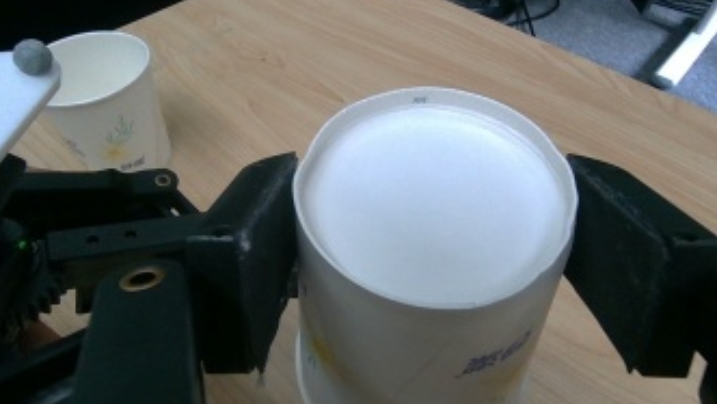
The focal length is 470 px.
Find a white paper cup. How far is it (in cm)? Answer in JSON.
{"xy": [435, 189], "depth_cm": 8.7}
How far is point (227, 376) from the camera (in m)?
0.234
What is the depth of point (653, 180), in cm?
33.3
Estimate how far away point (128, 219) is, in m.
0.153
